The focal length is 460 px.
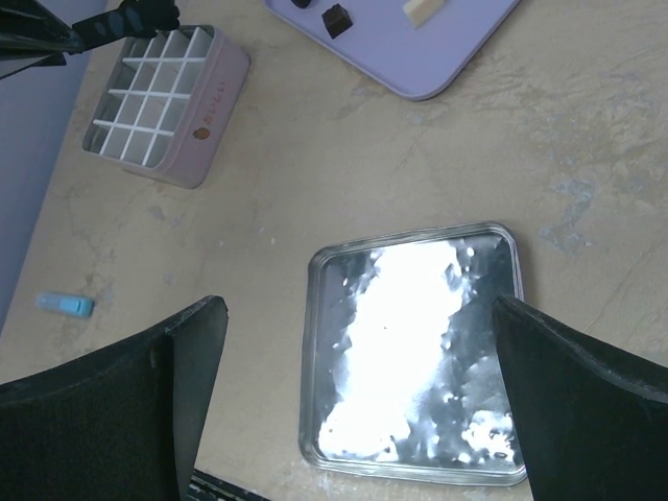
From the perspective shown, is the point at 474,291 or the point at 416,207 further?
the point at 416,207

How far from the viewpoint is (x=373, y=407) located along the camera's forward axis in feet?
1.182

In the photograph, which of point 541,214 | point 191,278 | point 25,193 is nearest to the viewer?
point 541,214

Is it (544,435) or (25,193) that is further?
(25,193)

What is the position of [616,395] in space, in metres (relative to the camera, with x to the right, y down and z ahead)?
(0.048, 0.025, 0.074)

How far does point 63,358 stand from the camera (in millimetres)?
604

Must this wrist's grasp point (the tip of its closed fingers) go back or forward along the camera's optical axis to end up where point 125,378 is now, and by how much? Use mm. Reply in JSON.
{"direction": "back", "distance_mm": 61}

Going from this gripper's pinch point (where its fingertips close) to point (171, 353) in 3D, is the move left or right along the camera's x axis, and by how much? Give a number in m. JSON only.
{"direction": "left", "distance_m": 0.046}

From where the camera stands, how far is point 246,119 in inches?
21.10

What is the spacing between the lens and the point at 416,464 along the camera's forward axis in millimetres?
331

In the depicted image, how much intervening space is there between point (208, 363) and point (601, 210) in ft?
0.970

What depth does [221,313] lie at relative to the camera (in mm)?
147

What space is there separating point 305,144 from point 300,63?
0.107 m

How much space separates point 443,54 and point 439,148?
0.094 meters

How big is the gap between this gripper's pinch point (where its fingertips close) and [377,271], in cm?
24.2

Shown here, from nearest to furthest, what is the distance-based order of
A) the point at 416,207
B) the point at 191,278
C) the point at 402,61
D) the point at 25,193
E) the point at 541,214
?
the point at 541,214, the point at 416,207, the point at 402,61, the point at 191,278, the point at 25,193

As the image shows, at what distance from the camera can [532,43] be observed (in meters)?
0.372

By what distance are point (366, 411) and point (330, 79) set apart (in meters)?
0.335

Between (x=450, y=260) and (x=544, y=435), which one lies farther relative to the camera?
(x=450, y=260)

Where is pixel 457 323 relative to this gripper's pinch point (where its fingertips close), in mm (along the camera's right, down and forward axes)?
(87, 38, 192)

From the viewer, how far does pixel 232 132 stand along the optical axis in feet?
1.783

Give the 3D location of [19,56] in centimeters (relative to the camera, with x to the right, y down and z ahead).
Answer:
(-27.5, -16.9, 41.4)

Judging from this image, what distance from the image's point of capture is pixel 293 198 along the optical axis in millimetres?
467

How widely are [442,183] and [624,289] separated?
16.2 cm

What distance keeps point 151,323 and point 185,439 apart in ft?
1.477

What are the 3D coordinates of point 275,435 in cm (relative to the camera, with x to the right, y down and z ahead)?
(-5.2, 16.6, 40.7)

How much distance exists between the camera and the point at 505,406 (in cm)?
30.9
